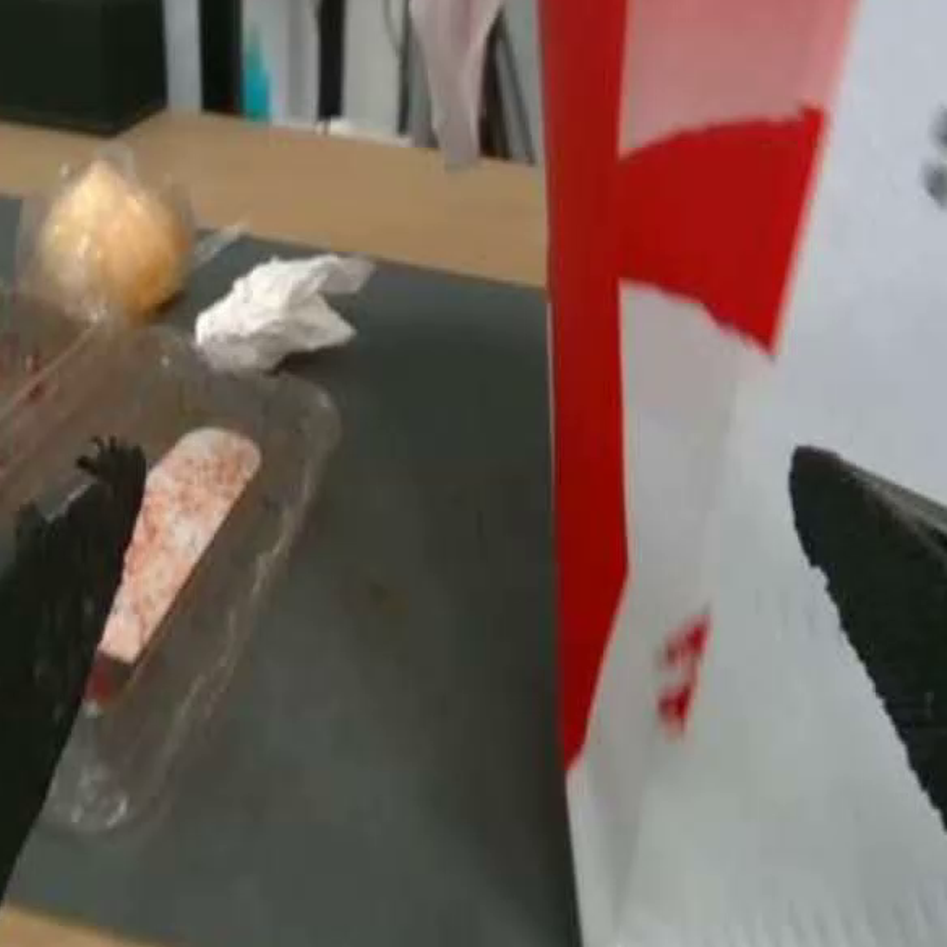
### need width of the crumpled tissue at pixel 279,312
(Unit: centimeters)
5.2 centimeters

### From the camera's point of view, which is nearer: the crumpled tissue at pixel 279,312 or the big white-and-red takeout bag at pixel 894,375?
the big white-and-red takeout bag

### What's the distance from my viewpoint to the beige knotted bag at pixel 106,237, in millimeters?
422 millimeters

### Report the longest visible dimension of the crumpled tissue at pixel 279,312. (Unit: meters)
0.099 meters

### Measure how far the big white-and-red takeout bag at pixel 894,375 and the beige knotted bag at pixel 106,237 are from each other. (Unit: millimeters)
383 millimeters

